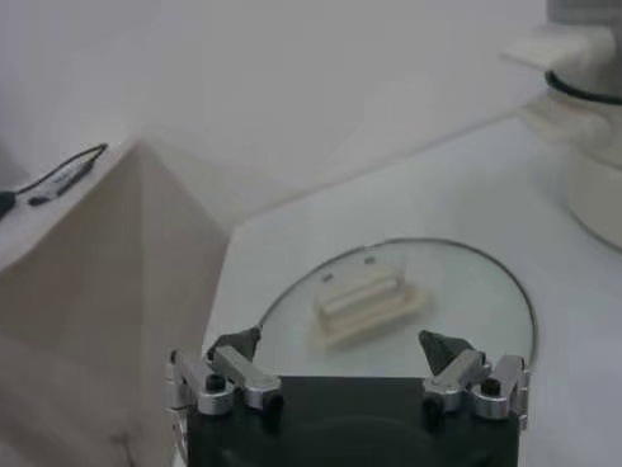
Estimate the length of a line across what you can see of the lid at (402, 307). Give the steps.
Physical size ≈ 27.2 cm
Edge pixels: (271, 307), (531, 307)
Size in the image = 531 - 271 = 260 px
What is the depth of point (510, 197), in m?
0.495
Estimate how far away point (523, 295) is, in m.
0.372
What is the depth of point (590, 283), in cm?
35.7
